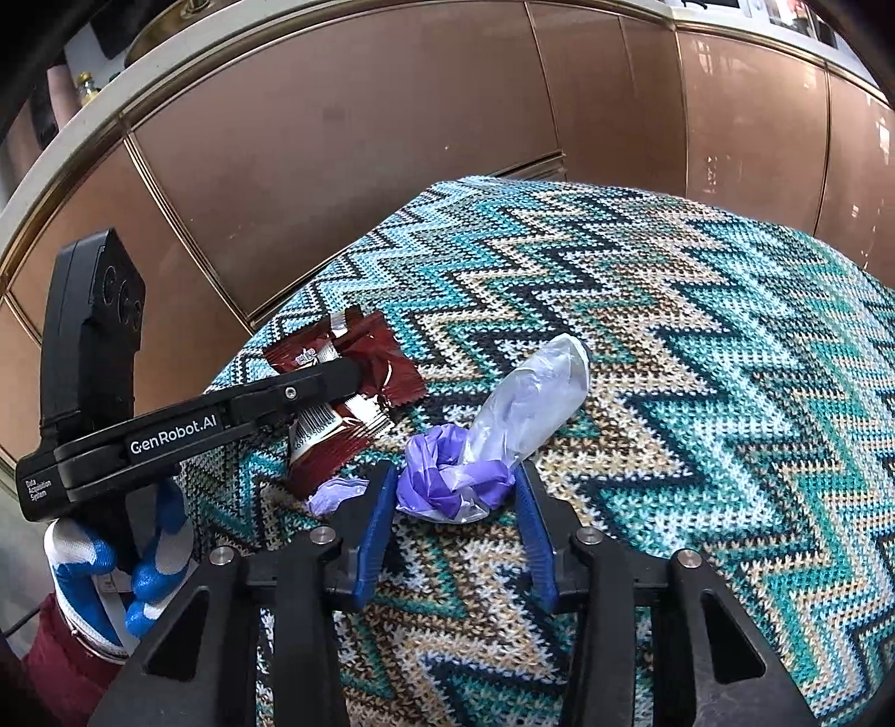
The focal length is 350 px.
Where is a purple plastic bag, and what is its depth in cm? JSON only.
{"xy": [436, 488], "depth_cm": 10.3}
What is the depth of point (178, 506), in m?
0.12
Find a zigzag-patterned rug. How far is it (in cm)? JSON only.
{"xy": [734, 425], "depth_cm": 10.7}
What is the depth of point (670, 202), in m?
0.21
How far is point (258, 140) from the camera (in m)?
0.26
